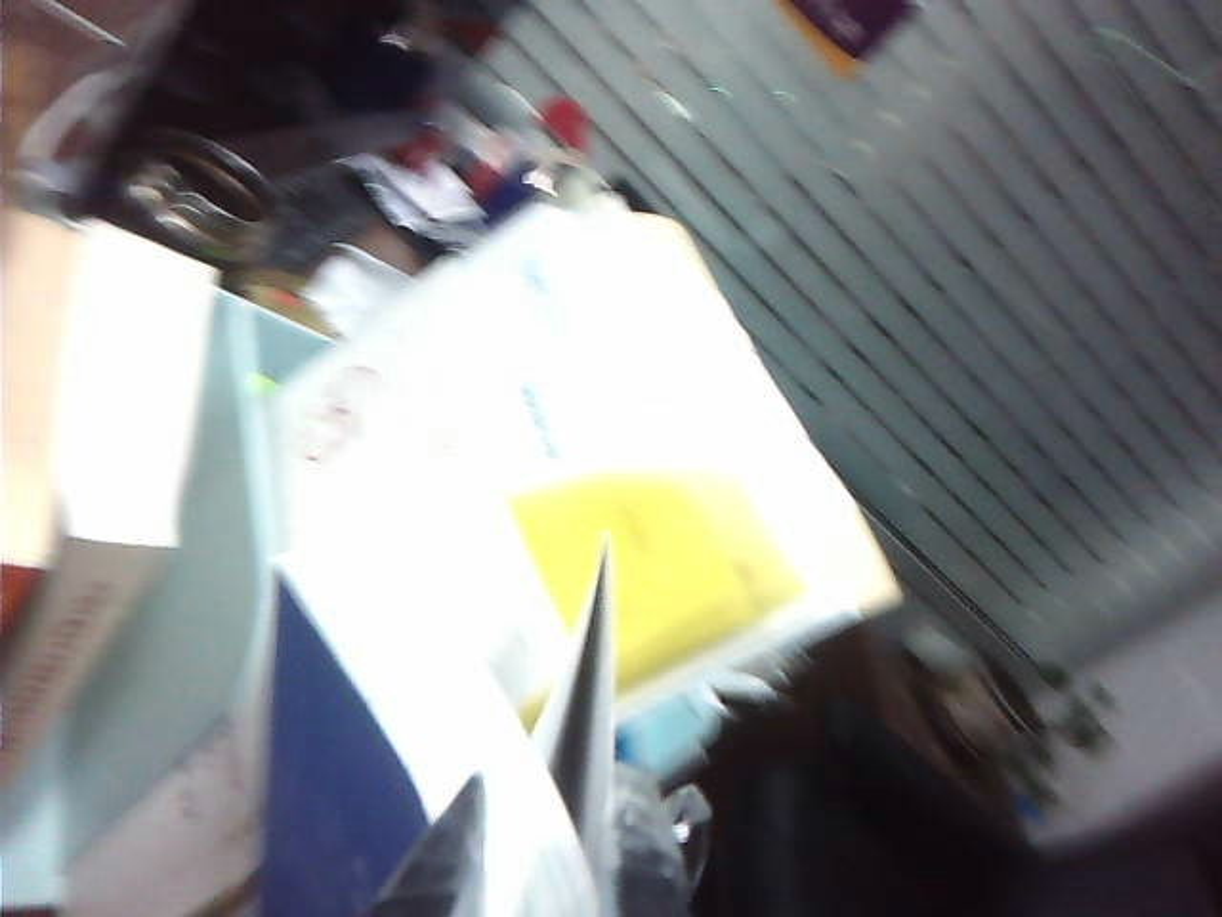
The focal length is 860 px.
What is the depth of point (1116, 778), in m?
1.533
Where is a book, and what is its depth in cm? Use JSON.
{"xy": [138, 300], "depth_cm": 28.5}
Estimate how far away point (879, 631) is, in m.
1.766
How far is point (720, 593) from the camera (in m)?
0.279
